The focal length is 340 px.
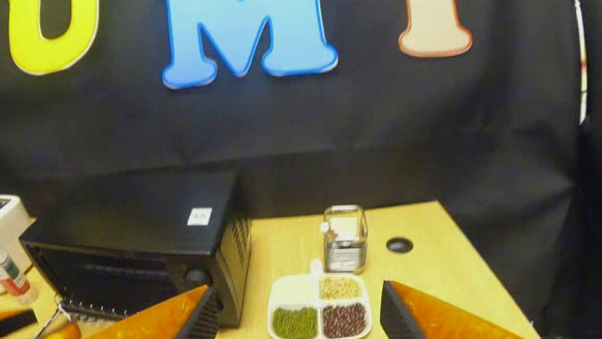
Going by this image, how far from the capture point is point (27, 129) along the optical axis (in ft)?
1.934

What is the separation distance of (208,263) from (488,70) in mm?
684

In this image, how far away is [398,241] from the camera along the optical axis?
640 millimetres

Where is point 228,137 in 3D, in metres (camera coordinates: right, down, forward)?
(-0.146, -0.071, 0.654)

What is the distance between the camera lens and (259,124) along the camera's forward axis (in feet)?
2.121

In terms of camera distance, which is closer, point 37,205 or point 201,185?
point 201,185

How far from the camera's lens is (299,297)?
0.506 m

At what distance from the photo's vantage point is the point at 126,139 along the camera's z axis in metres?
0.635

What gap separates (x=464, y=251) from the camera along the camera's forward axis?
582 mm

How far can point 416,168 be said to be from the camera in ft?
2.316

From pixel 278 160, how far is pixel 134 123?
1.042 ft

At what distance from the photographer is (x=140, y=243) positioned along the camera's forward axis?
0.384 m

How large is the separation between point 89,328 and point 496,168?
0.920 meters

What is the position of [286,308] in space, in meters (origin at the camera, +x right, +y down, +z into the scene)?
(-0.022, 0.251, 0.485)

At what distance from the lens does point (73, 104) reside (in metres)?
0.588

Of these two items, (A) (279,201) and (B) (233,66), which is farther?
(A) (279,201)

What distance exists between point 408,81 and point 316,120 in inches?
8.26

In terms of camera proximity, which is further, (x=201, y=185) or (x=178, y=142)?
(x=178, y=142)

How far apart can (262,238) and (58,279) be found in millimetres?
429

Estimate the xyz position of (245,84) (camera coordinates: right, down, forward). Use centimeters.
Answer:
(-10.7, -18.5, 61.0)

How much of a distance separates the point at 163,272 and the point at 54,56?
1.883 feet
